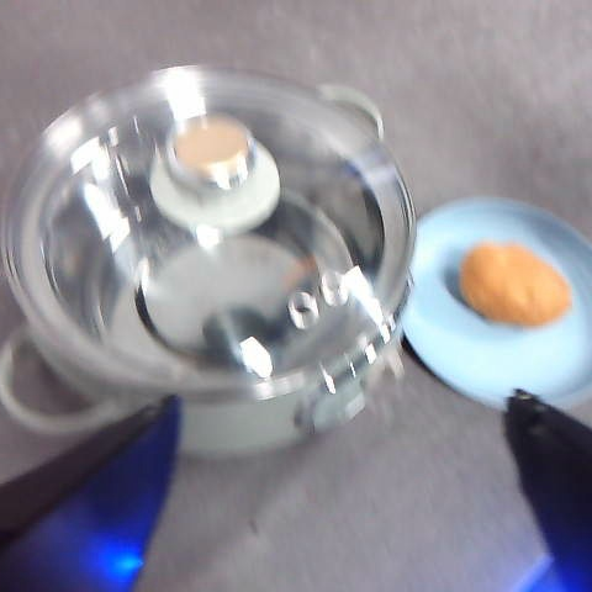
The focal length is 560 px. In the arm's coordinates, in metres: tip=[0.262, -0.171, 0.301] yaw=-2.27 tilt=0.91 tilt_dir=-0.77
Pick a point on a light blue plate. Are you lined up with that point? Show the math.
Light blue plate: at (564, 360)
Going straight down, the gripper lands at: (309, 559)
Error right in the image ≈ 0.208 m
Error up in the image ≈ 0.151 m
Image right, in the arm's axes = (cos(yaw), sin(yaw)) = (cos(-2.27), sin(-2.27)) = (-0.644, -0.765)
Image up, in the arm's axes = (-sin(yaw), cos(yaw)) = (0.765, -0.644)
Move = error right × image right + error up × image up = 0.208 × (-0.644, -0.765) + 0.151 × (0.765, -0.644) = (-0.018, -0.256) m
Target = tip + move = (0.262, -0.171) + (-0.018, -0.256) = (0.244, -0.427) m
Distance to move = √((-0.018)² + (-0.256)²) = 0.257 m
Lined up (within 0.02 m)? 0.257 ≥ 0.02, so no
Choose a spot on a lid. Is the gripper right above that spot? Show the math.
Lid: at (207, 222)
Going straight down, the gripper lands at: (309, 559)
Error right in the image ≈ -0.065 m
Error up in the image ≈ 0.148 m
Image right, in the arm's axes = (cos(yaw), sin(yaw)) = (cos(-2.27), sin(-2.27)) = (-0.644, -0.765)
Image up, in the arm's axes = (-sin(yaw), cos(yaw)) = (0.765, -0.644)
Move = error right × image right + error up × image up = -0.065 × (-0.644, -0.765) + 0.148 × (0.765, -0.644) = (0.155, -0.046) m
Target = tip + move = (0.262, -0.171) + (0.155, -0.046) = (0.417, -0.217) m
Distance to move = √(0.155² + (-0.046)²) = 0.162 m
Lined up (within 0.02 m)? 0.162 ≥ 0.02, so no
